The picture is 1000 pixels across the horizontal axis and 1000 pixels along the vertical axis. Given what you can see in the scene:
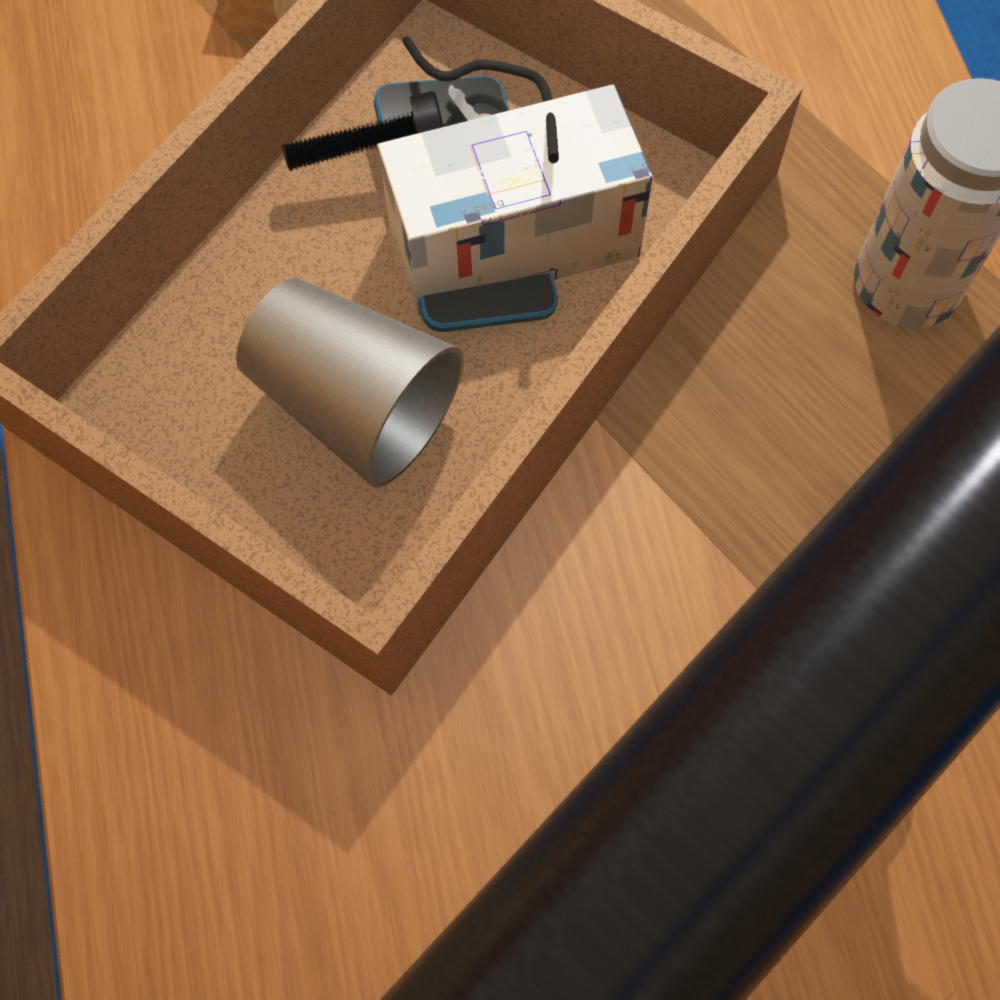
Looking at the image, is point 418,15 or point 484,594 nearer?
point 484,594

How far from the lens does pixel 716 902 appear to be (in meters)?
0.248

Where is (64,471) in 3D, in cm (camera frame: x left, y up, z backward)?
(23.3, 1.5, -71.6)

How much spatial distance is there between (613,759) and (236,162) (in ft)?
1.860

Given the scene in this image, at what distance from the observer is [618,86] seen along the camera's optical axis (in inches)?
31.00

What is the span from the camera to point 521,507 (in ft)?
2.252

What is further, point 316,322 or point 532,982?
point 316,322

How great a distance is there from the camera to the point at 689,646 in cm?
67.6

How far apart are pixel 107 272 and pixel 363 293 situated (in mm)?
138

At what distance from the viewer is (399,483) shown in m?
0.708

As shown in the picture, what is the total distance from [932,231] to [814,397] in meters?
0.112

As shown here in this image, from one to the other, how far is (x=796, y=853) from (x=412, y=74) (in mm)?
656

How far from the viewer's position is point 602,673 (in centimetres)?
67.2

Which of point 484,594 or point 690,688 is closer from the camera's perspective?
point 690,688

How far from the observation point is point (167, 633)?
681 millimetres

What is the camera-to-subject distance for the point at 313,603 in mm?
607

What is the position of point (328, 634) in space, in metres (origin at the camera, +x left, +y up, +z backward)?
(0.081, -0.064, -0.634)
